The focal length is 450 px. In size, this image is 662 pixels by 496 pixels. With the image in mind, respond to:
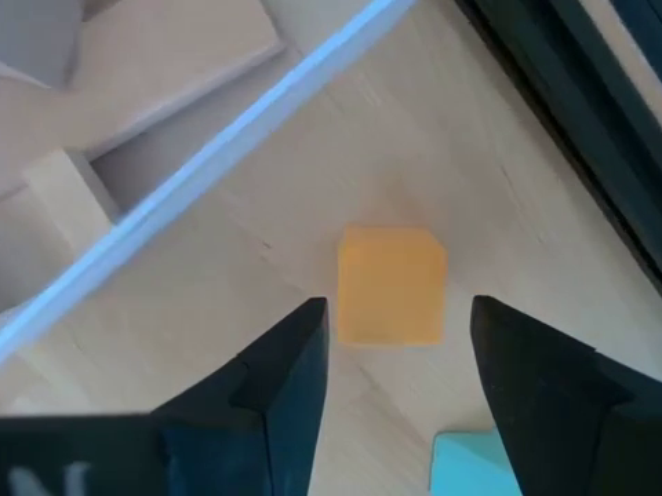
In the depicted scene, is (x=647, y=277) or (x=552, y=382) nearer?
(x=552, y=382)

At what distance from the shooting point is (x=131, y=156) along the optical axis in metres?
0.144

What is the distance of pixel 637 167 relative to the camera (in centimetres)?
12.0

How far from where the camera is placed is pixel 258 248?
15.2cm

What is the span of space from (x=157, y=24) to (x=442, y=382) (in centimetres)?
14.5

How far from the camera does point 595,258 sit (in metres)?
0.145

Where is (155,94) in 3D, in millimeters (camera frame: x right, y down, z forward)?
(-50, -44, 130)

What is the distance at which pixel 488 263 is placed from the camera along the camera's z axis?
148 mm

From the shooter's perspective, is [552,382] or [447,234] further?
[447,234]

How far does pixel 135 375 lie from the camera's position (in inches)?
6.50

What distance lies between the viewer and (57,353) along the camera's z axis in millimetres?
165

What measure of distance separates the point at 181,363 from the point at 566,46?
157mm

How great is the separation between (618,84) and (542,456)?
3.86 inches

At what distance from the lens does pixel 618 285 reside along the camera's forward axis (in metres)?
0.147

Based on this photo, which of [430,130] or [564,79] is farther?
[430,130]

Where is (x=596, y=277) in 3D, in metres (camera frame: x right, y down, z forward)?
(0.090, 0.010, 0.147)

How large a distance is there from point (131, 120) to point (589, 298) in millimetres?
156
